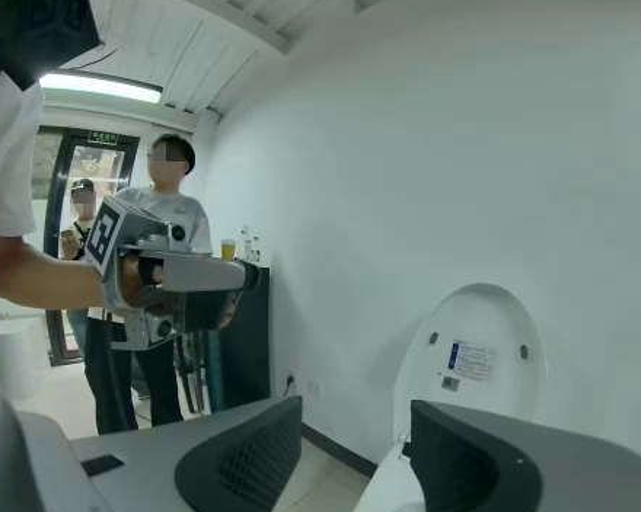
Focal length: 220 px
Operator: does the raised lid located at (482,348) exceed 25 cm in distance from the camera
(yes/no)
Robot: yes
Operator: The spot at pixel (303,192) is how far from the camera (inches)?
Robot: 47.4
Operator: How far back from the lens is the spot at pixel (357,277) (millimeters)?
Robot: 915
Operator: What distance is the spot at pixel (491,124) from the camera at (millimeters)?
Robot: 580
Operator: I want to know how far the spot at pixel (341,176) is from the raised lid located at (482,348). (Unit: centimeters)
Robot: 91.0
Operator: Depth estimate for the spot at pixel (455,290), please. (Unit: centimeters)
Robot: 56.9
